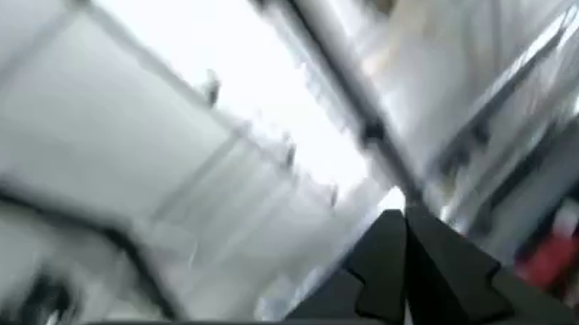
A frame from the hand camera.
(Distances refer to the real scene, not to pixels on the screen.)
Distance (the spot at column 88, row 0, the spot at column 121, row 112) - 575 mm
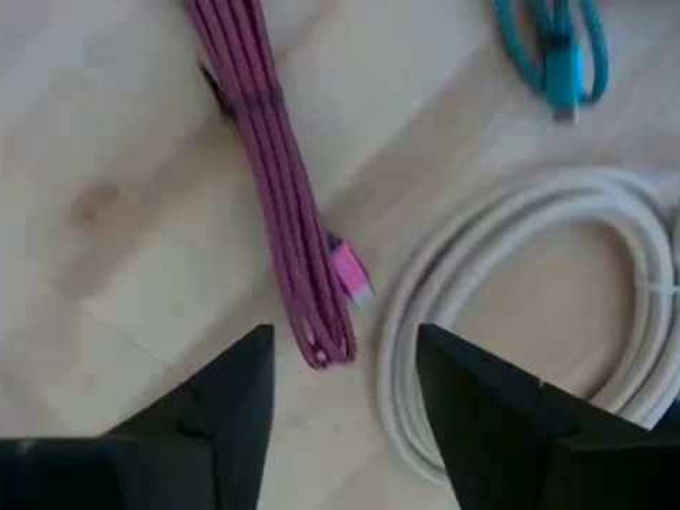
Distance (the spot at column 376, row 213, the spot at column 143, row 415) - 113 mm
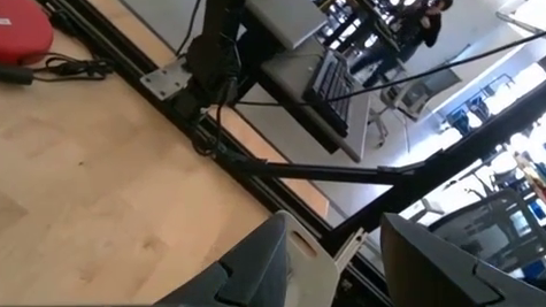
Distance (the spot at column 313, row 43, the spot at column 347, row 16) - 2613 mm
